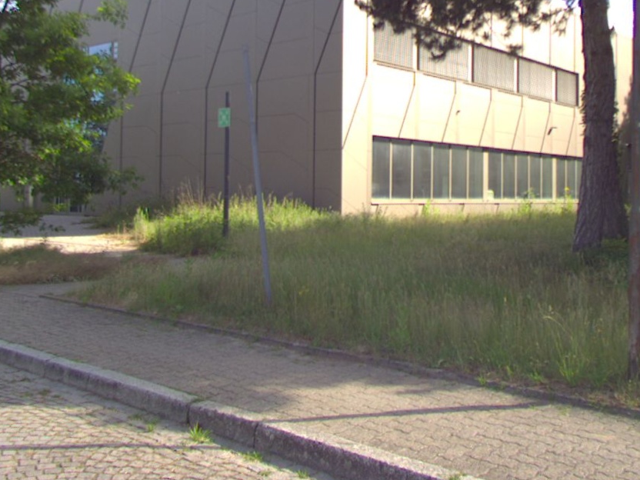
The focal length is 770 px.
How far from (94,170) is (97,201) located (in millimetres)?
1771

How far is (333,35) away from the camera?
78.5 feet

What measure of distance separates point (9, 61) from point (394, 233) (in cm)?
986

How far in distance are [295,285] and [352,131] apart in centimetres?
1626

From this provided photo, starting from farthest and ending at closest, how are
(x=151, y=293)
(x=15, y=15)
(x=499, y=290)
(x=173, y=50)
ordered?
(x=173, y=50), (x=15, y=15), (x=151, y=293), (x=499, y=290)

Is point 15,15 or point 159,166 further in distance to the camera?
point 159,166

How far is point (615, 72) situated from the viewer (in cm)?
1315

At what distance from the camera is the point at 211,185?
28.1m

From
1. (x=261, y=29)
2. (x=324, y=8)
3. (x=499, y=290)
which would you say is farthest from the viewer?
(x=261, y=29)

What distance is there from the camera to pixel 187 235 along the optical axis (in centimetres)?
1771

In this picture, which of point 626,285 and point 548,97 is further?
point 548,97

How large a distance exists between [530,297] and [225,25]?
69.7ft

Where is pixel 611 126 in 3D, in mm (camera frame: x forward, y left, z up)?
(13260, -5107, 1936)

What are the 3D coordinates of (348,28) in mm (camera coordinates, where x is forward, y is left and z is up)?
(23890, -888, 6522)

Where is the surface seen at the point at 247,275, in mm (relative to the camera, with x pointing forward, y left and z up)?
(8728, 812, -376)

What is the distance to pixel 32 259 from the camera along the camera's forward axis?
13.6 m

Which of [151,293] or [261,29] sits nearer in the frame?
[151,293]

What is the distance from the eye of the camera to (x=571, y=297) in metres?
8.78

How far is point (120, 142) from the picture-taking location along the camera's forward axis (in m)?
32.0

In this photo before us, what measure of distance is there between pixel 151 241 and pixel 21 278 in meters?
7.62

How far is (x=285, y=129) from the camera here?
1004 inches

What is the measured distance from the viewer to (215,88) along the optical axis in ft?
91.5

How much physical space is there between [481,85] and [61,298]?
23553 mm
